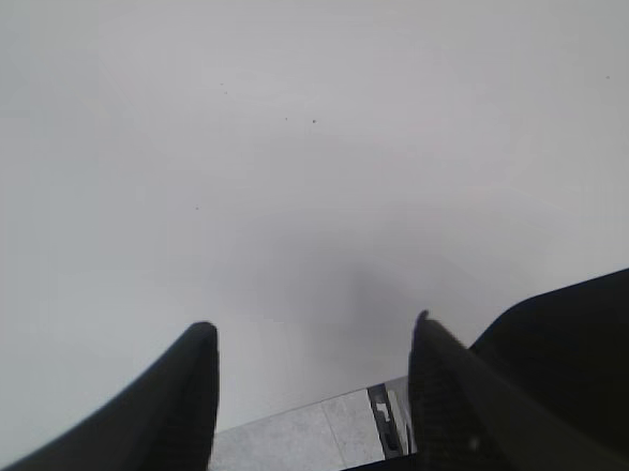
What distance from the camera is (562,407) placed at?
12.07 inches

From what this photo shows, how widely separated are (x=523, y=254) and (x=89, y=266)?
24.4 centimetres

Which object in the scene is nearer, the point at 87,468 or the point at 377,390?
the point at 87,468

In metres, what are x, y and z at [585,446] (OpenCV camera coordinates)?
(0.037, 0.029, 0.074)

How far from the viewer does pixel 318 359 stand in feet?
1.011

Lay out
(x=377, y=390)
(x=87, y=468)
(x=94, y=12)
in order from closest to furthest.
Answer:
(x=87, y=468)
(x=94, y=12)
(x=377, y=390)

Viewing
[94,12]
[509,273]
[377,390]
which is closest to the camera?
[94,12]

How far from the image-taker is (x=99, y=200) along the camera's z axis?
0.953 feet

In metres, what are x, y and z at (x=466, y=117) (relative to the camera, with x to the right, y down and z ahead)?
(0.082, -0.064, 0.284)

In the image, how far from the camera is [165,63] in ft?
0.909

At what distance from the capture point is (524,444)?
0.074m

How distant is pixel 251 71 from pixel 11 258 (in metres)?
0.171

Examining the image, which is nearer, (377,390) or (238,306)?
(238,306)

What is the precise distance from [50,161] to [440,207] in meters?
0.215

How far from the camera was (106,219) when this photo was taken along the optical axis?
0.293m

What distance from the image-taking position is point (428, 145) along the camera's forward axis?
0.287 metres

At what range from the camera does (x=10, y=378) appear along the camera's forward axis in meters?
0.310

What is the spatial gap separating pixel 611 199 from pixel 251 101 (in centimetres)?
20.3

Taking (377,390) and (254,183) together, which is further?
(377,390)

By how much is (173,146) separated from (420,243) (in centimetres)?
14.7

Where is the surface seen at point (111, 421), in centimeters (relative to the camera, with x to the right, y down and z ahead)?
(-3.0, 2.7, 7.9)

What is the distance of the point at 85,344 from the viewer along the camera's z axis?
0.306 meters

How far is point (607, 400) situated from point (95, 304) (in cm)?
29.6
